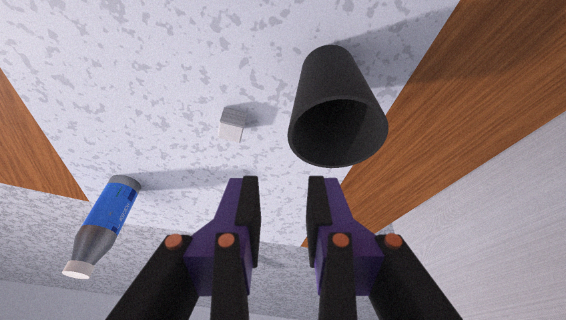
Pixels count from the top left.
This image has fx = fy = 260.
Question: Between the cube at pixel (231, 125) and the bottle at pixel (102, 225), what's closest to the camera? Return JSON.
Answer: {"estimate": "cube"}

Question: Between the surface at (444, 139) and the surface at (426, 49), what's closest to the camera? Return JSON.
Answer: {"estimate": "surface at (426, 49)"}

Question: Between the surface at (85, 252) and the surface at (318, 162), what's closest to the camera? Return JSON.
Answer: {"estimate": "surface at (318, 162)"}

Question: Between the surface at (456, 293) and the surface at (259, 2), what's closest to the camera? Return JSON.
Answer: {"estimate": "surface at (259, 2)"}

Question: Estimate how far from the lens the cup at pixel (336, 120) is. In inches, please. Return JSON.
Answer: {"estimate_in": 9.6}

